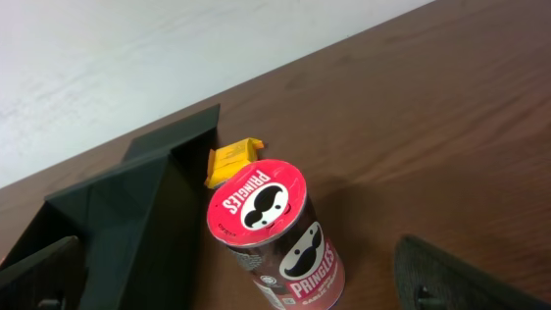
Ignoring left-right and up-down, how far ahead of the fingers along the approach axis is the small yellow packet near x=229, y=158?
=> 28.3 cm ahead.
